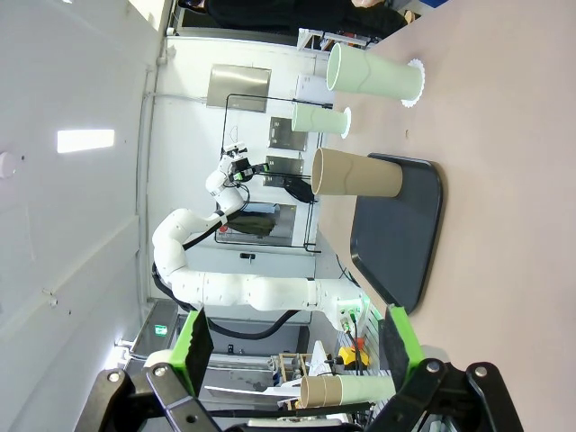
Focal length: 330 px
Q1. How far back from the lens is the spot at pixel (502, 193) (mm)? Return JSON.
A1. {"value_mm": 323}

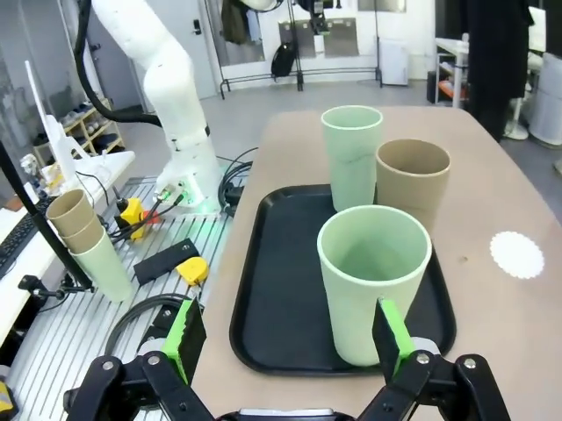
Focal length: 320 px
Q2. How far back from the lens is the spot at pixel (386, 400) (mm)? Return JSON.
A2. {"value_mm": 74}

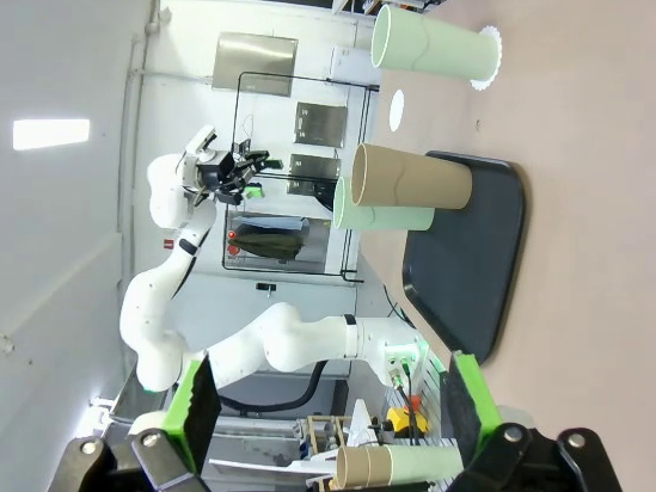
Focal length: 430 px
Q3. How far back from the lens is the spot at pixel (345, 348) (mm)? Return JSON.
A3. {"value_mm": 1036}

